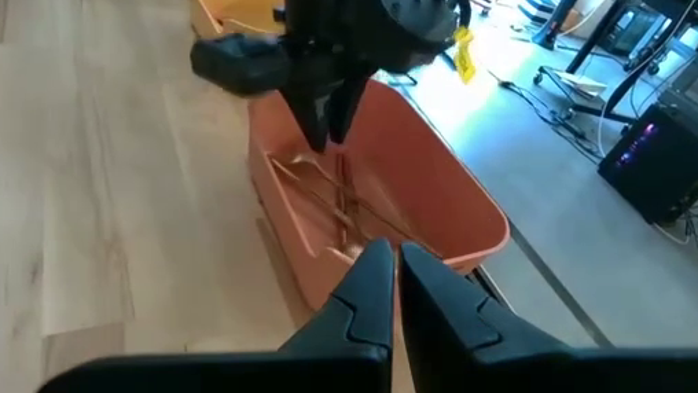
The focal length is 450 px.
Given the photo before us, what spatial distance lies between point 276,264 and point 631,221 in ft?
8.456

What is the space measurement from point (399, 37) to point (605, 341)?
1.788m

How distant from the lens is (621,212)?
239.5cm

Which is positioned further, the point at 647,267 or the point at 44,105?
the point at 647,267

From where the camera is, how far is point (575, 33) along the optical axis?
14.002 feet

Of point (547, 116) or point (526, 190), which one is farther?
point (547, 116)

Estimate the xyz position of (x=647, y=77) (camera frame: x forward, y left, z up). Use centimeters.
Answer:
(327.8, -229.6, 91.2)

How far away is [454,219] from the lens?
0.346 meters

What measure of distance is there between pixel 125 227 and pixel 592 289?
1961 mm

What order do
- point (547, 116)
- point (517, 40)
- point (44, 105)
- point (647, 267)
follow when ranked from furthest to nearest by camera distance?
point (517, 40)
point (547, 116)
point (647, 267)
point (44, 105)

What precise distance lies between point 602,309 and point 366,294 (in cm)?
201.5

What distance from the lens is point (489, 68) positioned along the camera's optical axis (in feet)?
10.998

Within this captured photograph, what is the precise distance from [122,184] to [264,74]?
0.156m

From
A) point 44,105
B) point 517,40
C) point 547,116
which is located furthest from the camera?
point 517,40

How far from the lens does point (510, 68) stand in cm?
346.1

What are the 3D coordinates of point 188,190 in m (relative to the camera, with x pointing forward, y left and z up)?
(0.345, 0.123, 0.005)

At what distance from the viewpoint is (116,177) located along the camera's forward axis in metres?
0.331

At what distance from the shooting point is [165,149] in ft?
1.213

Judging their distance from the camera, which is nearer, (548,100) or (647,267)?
(647,267)

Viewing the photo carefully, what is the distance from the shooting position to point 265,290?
304 mm

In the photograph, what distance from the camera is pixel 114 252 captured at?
0.944 ft

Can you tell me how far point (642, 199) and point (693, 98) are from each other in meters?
0.846

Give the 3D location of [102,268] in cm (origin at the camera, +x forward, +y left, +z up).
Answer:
(27.7, 15.1, -4.4)
